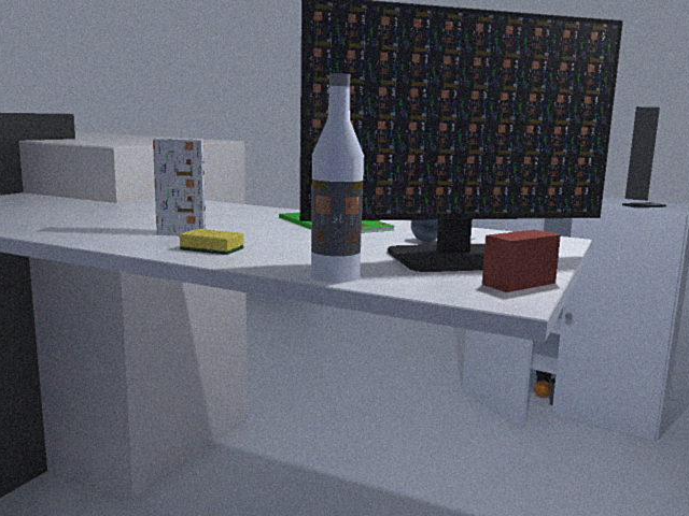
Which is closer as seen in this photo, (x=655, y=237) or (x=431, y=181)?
(x=431, y=181)

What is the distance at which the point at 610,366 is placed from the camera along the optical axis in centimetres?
227.7

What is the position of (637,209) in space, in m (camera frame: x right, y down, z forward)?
(1.010, -0.169, 2.165)

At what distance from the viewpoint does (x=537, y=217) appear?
1.139m

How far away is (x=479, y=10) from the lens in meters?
1.031

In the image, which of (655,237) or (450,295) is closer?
(450,295)

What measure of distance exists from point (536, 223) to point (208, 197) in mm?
1094

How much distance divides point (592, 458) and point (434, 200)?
4.795 feet

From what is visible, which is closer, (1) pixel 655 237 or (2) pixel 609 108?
(2) pixel 609 108

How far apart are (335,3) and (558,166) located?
0.477m

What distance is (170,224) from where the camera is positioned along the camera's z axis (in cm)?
126.4

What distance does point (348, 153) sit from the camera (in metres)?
0.915

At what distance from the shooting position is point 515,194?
44.01 inches

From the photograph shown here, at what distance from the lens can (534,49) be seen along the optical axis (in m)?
1.067

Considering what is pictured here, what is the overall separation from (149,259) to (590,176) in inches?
31.00

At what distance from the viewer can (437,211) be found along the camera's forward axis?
1.092 metres

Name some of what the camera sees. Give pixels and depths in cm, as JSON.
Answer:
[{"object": "box", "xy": [179, 185], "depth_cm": 124.8}, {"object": "monitor", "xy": [462, 115], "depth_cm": 106.4}, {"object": "sponge", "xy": [211, 241], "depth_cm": 111.7}, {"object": "bottle", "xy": [337, 192], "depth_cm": 92.2}]

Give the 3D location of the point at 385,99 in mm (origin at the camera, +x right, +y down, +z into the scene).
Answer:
(67, -257, 1029)
